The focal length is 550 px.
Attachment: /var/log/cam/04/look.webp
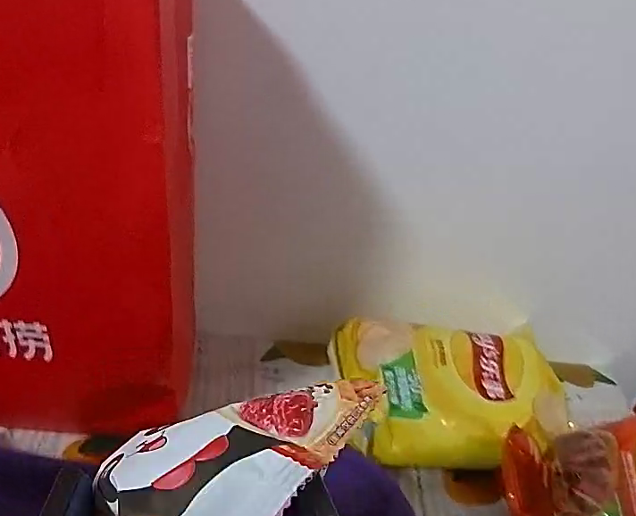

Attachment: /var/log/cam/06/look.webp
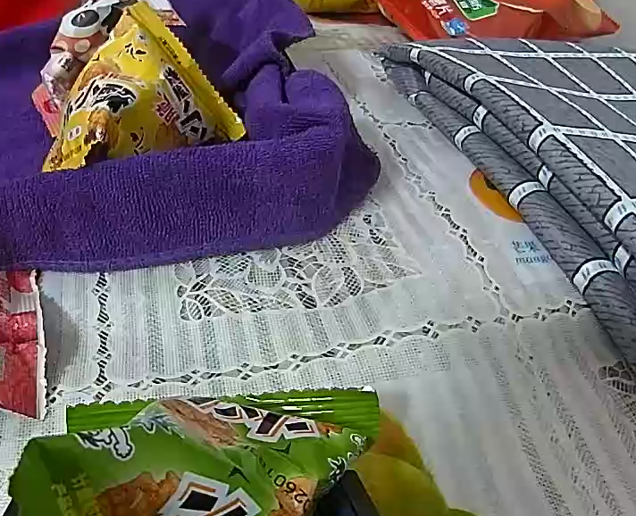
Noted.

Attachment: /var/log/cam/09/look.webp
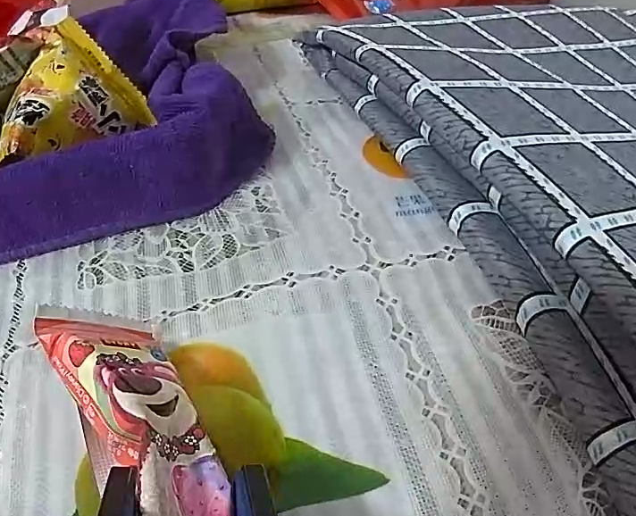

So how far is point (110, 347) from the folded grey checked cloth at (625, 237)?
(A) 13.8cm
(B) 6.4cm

A

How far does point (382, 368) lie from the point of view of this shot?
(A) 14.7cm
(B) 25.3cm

A

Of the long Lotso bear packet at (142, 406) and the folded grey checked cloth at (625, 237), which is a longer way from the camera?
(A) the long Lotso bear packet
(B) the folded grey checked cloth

B

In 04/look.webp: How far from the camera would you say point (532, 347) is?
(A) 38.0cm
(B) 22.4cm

A

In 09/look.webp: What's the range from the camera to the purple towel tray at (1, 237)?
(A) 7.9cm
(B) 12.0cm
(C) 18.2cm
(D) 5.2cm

C

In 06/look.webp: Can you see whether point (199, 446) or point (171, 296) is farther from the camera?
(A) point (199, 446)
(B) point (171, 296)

B

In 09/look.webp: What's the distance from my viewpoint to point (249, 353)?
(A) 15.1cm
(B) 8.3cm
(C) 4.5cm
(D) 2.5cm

A

